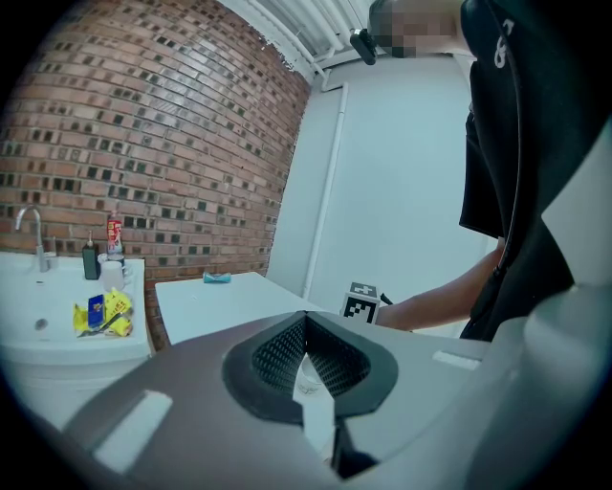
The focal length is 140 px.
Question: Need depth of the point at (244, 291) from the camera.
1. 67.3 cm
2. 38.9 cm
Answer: 1

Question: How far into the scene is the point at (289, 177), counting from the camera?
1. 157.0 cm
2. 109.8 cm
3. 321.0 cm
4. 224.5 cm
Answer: 2

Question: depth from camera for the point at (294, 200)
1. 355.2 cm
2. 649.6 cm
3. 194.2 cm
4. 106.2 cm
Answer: 4

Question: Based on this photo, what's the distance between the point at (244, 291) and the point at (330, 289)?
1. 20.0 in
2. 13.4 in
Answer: 1

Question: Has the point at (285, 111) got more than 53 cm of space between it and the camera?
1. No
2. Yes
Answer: 2

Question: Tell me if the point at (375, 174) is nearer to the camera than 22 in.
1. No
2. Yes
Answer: 1

